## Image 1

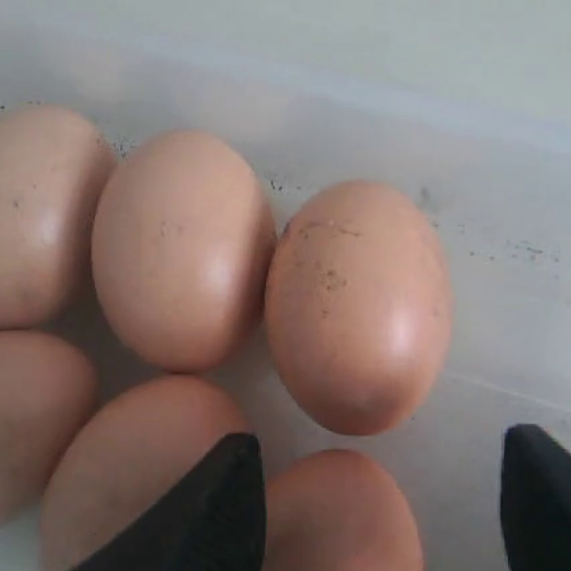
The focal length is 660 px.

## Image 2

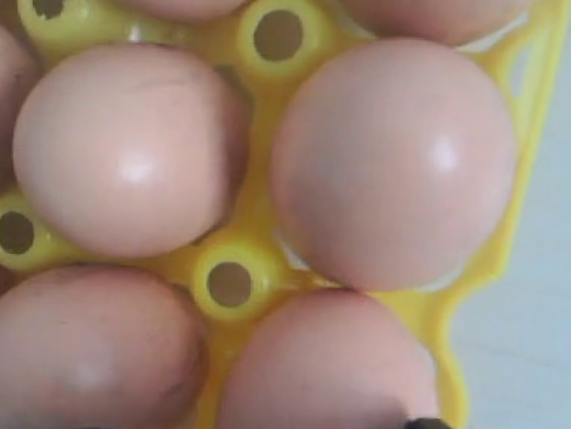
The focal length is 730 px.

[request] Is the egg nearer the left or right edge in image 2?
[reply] Right.
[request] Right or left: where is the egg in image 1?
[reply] Left.
